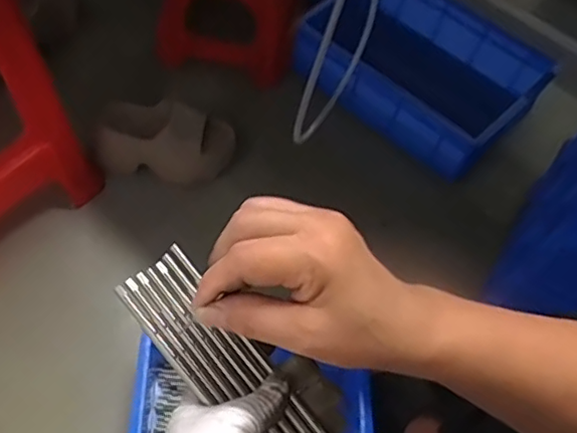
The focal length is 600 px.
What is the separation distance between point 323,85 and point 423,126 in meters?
0.19

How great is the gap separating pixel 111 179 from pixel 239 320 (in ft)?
2.44

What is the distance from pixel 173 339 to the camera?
14.13 inches

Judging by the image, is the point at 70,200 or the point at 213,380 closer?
the point at 213,380

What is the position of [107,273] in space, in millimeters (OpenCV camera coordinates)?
(-290, 90, 928)

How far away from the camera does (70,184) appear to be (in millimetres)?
924

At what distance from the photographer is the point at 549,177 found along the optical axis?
1.05 meters

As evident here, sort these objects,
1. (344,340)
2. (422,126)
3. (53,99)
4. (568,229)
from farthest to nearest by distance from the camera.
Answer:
(422,126)
(53,99)
(568,229)
(344,340)

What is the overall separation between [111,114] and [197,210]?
209 millimetres

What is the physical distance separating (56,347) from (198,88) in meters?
0.56

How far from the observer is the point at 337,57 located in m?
1.10

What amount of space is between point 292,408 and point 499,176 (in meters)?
0.90

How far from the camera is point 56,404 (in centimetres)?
82.3

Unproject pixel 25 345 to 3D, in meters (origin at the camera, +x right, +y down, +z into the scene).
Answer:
(-0.389, 0.189, 0.839)

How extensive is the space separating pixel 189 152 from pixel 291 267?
72.9cm

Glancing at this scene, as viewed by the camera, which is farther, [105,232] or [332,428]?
[105,232]

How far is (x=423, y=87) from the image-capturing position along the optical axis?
4.166 feet

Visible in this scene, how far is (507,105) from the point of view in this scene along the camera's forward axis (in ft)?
3.96

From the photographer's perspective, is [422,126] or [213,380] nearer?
[213,380]

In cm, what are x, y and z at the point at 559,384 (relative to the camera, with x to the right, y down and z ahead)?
(14.6, 9.2, 33.9)

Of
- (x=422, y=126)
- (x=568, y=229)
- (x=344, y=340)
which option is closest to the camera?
(x=344, y=340)

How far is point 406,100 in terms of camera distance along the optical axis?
1.07 metres

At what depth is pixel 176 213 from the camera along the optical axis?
997 millimetres
